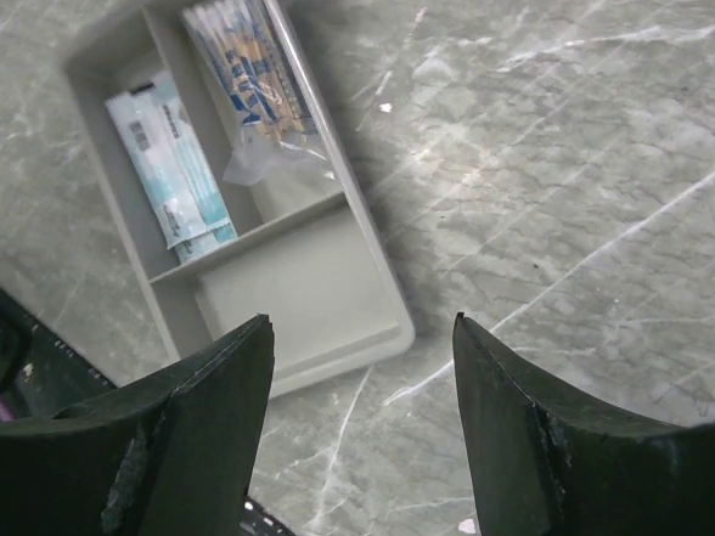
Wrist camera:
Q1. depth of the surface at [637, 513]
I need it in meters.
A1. about 0.047 m

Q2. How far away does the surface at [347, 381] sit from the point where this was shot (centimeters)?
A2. about 28.7 cm

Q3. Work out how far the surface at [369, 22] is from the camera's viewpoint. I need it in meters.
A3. about 0.285 m

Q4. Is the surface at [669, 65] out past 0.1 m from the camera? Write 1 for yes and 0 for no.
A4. 1

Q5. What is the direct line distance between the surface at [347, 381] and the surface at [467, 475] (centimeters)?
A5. about 8.6 cm

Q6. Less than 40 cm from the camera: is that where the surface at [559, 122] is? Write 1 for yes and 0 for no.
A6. 1

